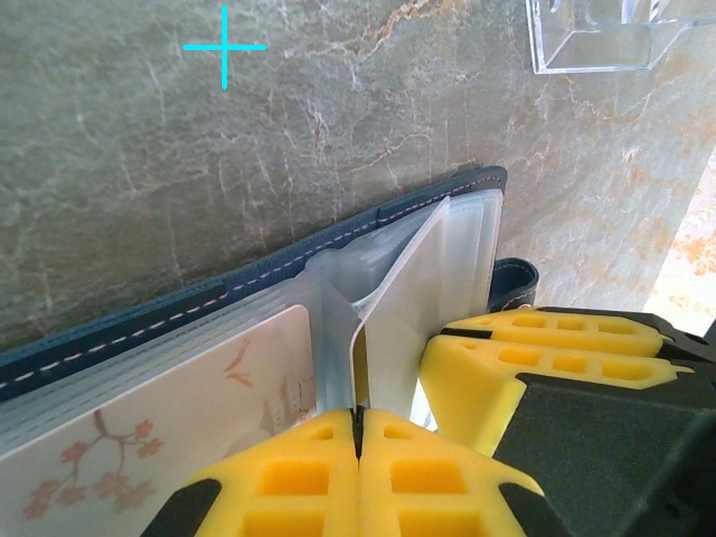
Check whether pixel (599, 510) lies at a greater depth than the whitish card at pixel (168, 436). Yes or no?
Yes.
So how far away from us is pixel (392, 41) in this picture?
3.6in.
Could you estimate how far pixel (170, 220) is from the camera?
2.8in.
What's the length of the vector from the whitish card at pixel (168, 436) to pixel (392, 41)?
3.5in.
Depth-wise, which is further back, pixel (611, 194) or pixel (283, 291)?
Pixel (611, 194).
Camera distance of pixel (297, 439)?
3.0in.
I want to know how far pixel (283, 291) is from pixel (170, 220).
1.0in.
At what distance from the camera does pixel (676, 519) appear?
3.8in.
